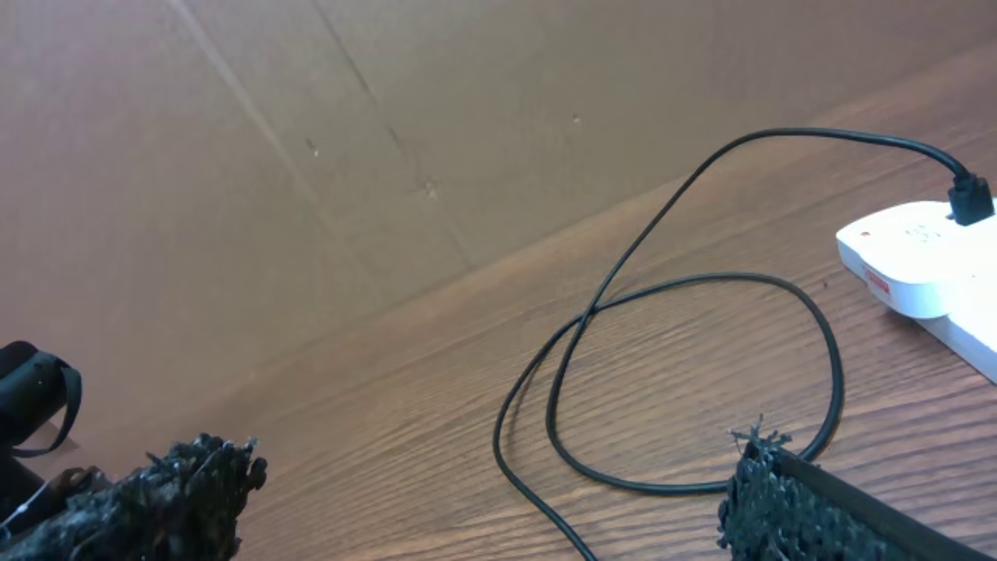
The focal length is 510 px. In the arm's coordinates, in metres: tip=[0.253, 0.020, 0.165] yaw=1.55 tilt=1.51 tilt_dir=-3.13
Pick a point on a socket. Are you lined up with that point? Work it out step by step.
Socket: pixel (919, 257)
Where the gripper would land if lowered straight down: below the picture
Error right in the picture ≈ 0.172 m
Error up in the picture ≈ 0.160 m
Picture right, in the arm's axes = (cos(yaw), sin(yaw)) = (cos(1.55), sin(1.55)) = (0.021, 1.000)
Picture up, in the arm's axes = (-sin(yaw), cos(yaw)) = (-1.000, 0.021)
Move = error right · picture right + error up · picture up = 0.172 · (0.021, 1.000) + 0.160 · (-1.000, 0.021) = (-0.156, 0.175) m
New position = tip + move = (0.253, 0.020) + (-0.156, 0.175) = (0.097, 0.195) m
Length of the move = √((-0.156)² + 0.175²) = 0.234 m
Lined up (within 0.02 m)? 0.234 ≥ 0.02, so no
